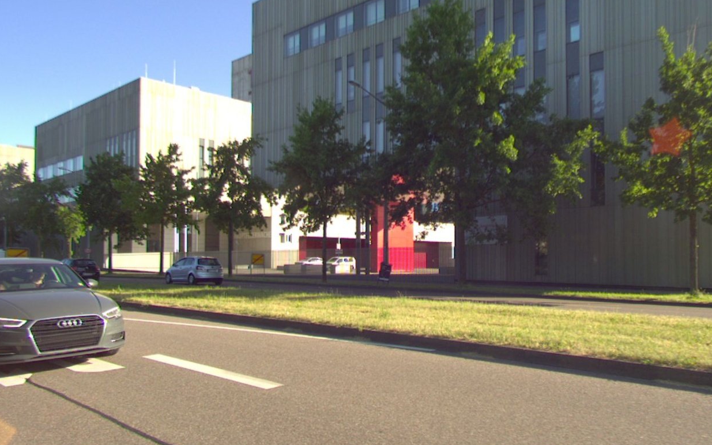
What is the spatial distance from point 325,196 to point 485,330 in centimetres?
2450

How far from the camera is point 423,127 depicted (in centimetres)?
2461

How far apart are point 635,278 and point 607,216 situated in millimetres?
3299

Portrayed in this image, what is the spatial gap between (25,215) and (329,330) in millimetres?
75524

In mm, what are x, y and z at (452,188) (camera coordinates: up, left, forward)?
(1487, -4319, 25365)

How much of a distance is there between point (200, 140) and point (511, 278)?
166 ft

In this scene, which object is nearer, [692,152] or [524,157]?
[692,152]

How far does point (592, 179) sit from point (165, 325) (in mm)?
24110

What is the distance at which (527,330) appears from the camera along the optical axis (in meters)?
8.61

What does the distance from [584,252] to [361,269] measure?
642 inches

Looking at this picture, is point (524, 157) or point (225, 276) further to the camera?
point (225, 276)

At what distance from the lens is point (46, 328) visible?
848 centimetres

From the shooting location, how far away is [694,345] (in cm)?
720

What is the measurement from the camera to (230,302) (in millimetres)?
15540

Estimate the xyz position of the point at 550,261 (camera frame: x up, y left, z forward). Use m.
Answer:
(-2.07, -10.60, 30.51)

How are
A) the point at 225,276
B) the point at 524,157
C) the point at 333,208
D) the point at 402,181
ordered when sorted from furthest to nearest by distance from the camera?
the point at 333,208 > the point at 225,276 > the point at 402,181 > the point at 524,157

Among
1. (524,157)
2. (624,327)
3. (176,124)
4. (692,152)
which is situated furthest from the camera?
(176,124)

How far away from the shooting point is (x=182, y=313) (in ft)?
44.3

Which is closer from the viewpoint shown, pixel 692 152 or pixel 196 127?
pixel 692 152

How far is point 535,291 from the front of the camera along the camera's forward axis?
2693 centimetres

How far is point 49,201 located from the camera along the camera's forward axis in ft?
230

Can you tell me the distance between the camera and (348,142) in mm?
42573

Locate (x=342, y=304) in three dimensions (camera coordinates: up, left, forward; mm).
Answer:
(-1979, 331, 14221)
